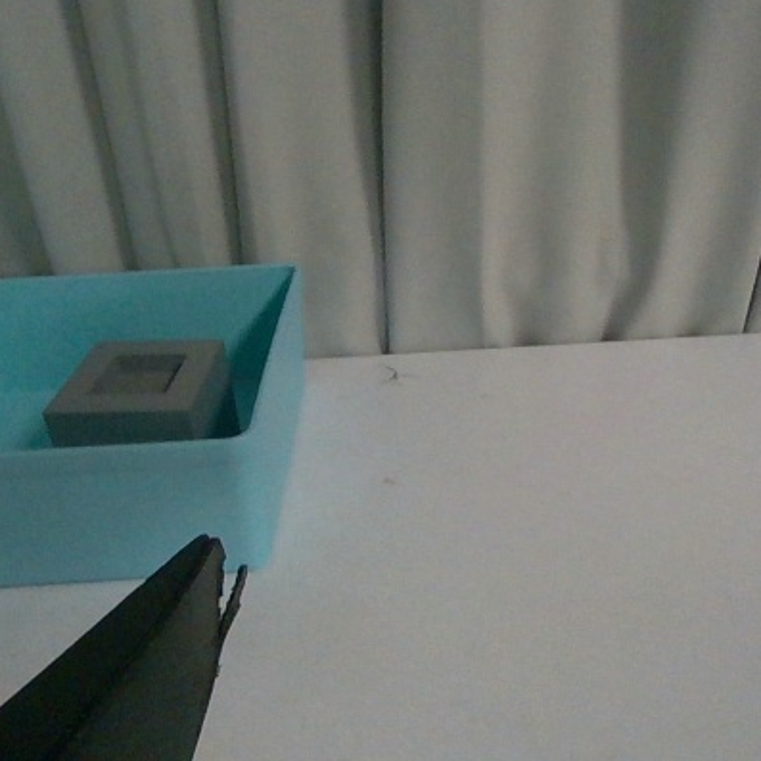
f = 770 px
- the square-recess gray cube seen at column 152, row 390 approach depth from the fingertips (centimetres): 34.0
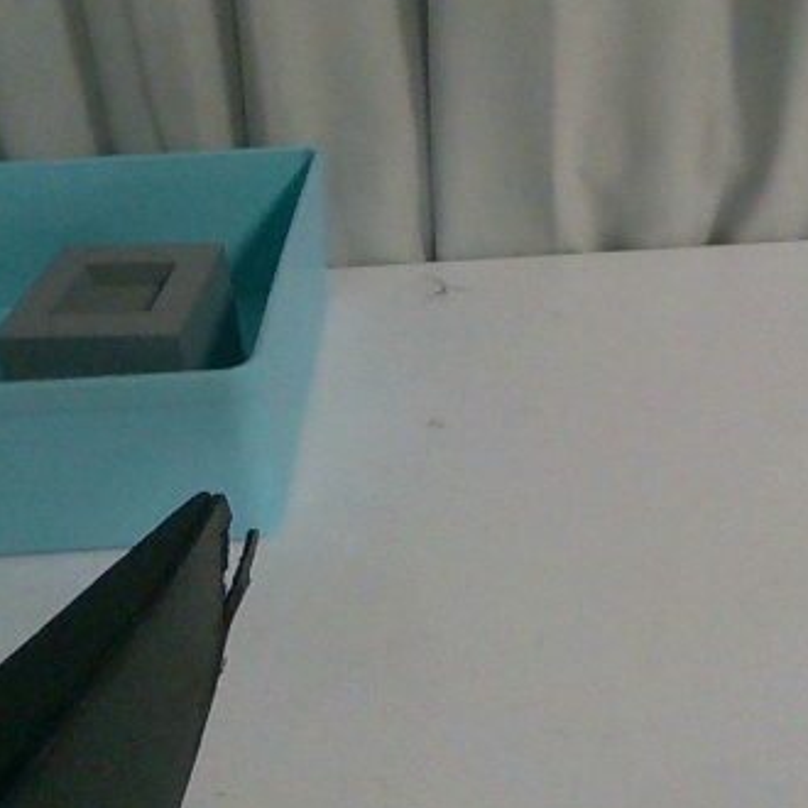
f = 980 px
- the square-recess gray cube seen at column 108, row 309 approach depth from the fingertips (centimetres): 33.8
